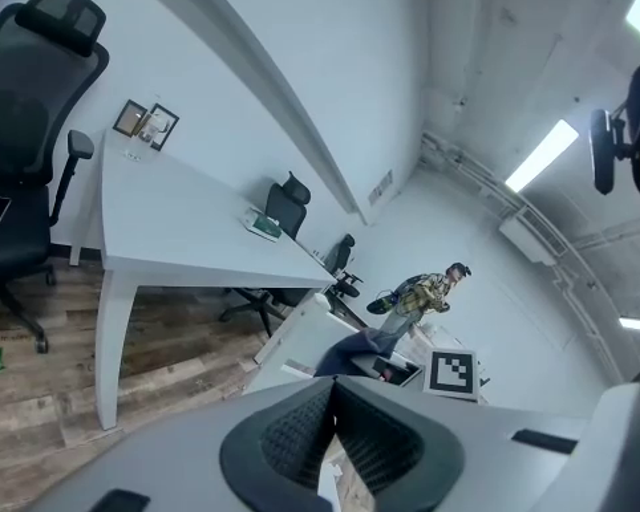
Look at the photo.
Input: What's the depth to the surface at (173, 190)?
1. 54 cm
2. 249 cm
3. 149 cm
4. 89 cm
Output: 1.
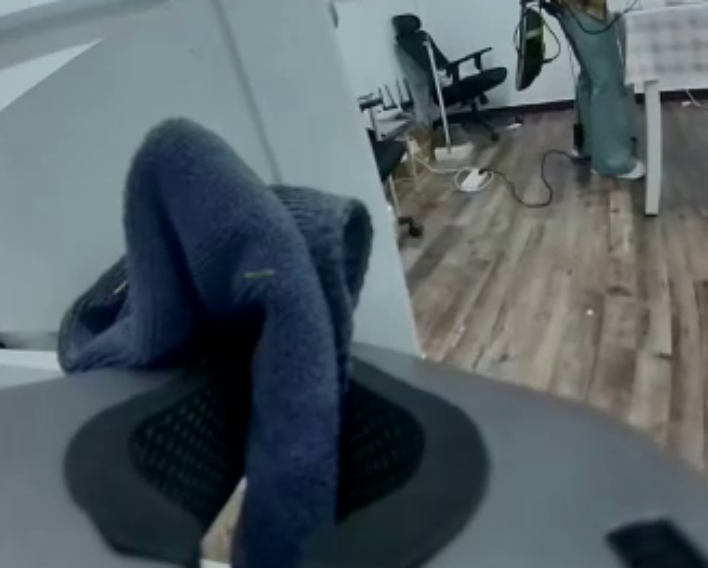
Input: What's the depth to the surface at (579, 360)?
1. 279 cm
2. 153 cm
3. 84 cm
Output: 3.
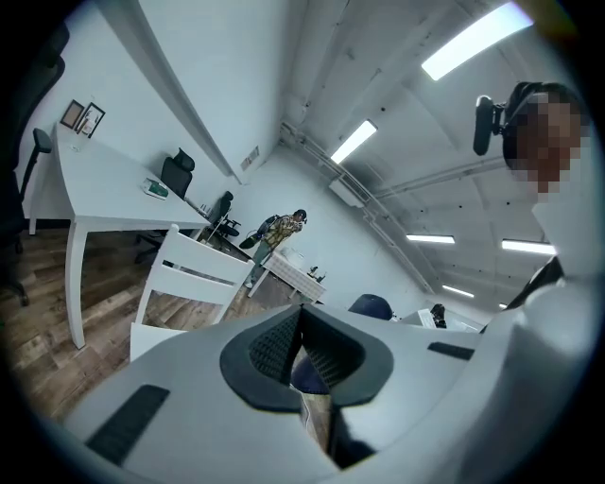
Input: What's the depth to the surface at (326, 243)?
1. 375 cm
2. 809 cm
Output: 1.
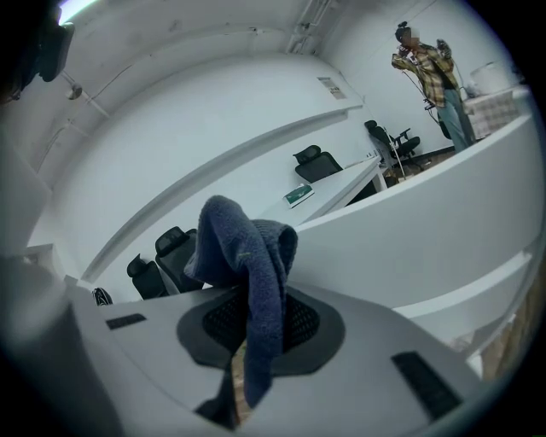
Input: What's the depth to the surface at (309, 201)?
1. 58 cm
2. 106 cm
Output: 1.
